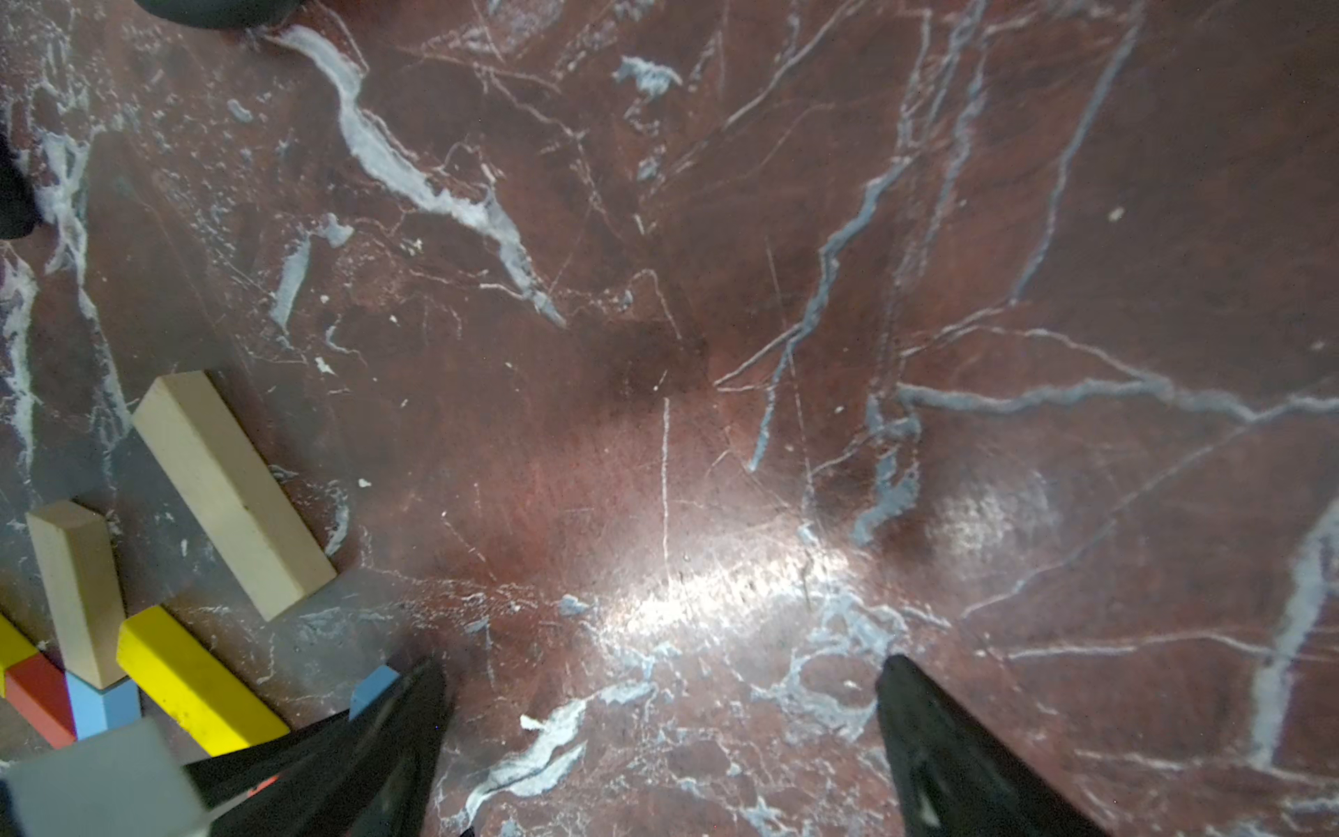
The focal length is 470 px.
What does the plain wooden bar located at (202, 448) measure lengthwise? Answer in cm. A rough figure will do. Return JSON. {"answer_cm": 9}
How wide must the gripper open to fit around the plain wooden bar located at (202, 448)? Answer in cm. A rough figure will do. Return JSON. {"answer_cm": 3}
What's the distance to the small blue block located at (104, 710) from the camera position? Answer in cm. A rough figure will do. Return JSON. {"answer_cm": 25}
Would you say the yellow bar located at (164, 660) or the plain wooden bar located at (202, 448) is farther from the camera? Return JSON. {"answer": "yellow bar"}
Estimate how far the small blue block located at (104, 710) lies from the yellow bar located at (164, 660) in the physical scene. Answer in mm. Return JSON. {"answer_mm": 82}
